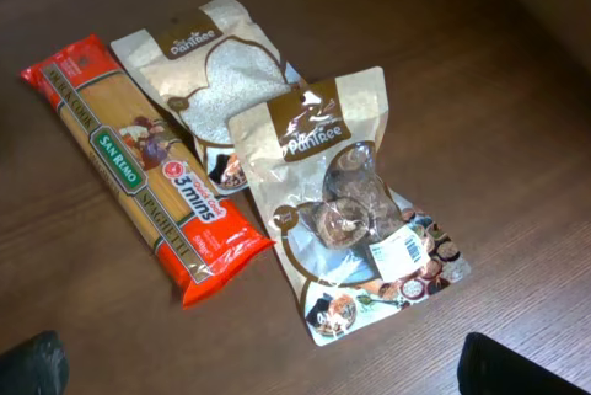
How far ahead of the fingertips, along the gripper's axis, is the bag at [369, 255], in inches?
Roughly 9.9 inches.
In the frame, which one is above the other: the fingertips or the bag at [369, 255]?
The bag at [369, 255].
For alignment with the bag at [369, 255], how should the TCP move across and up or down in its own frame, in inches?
Right by 3.9 inches, down by 5.0 inches.
